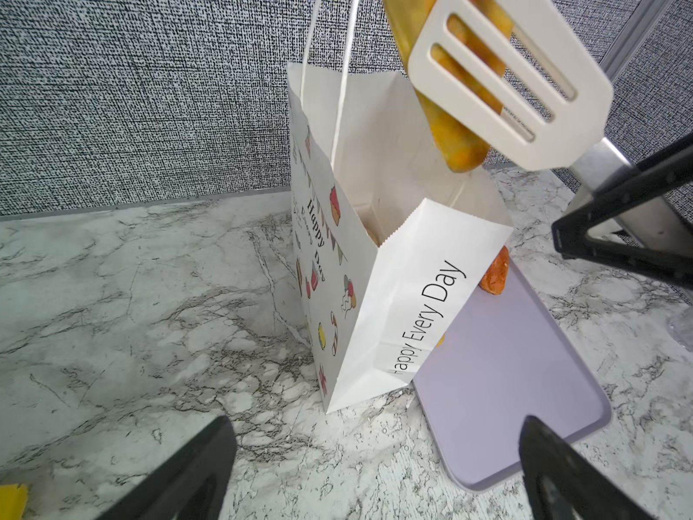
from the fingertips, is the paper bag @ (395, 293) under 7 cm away No.
